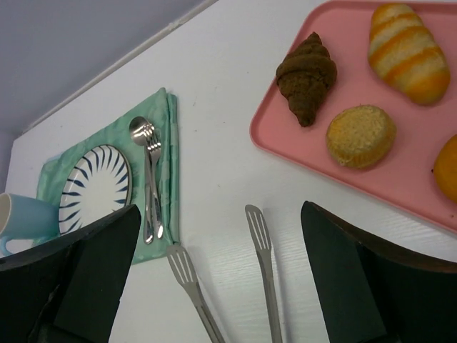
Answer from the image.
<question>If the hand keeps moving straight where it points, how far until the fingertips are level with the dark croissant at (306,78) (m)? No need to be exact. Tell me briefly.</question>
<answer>Roughly 0.20 meters ahead of the tips.</answer>
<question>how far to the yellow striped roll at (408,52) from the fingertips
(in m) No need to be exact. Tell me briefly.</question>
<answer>Looks like 0.26 meters.</answer>
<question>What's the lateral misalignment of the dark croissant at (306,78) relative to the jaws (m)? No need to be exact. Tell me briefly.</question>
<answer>Maybe 0.09 meters right.</answer>
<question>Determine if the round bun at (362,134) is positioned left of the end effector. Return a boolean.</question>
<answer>false</answer>
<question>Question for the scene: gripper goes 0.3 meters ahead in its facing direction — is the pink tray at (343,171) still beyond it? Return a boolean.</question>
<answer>false</answer>
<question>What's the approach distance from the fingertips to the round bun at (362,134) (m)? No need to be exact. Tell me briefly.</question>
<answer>The round bun at (362,134): 0.12 meters.</answer>
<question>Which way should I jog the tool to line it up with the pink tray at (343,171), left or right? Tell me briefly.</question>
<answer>The answer is right.</answer>
